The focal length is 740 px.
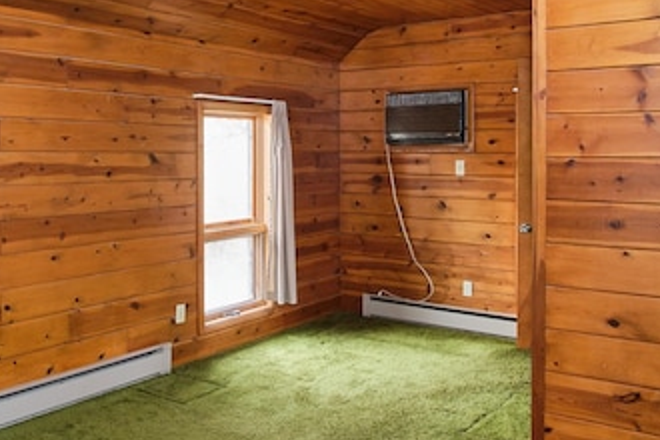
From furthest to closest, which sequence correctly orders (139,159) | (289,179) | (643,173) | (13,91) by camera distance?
(289,179)
(139,159)
(13,91)
(643,173)

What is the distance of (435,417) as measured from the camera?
3.80 m

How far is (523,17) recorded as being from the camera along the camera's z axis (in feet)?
16.3

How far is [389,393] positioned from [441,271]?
5.23 ft

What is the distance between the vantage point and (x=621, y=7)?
8.68ft

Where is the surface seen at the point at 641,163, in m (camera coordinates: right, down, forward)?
(1.10, -0.21, 2.67)

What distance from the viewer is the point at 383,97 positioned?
221 inches

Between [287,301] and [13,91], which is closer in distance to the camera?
[13,91]

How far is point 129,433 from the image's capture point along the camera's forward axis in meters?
3.50

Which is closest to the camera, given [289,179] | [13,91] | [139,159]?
[13,91]

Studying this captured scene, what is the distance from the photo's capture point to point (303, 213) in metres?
5.55

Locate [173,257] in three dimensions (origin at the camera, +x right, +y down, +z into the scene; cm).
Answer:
(-95, 22, 443)

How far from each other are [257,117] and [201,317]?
1481 millimetres

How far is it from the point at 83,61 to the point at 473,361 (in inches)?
115

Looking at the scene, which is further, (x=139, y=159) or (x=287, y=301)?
(x=287, y=301)

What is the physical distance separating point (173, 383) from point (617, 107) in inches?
109

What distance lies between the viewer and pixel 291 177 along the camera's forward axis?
522cm

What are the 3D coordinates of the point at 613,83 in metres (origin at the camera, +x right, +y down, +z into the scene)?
(1.02, -0.50, 2.68)

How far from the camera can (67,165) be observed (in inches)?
148

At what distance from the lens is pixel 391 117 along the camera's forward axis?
5.56m

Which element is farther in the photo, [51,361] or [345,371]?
[345,371]

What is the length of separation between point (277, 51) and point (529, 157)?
6.10 ft

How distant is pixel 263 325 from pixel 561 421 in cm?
262
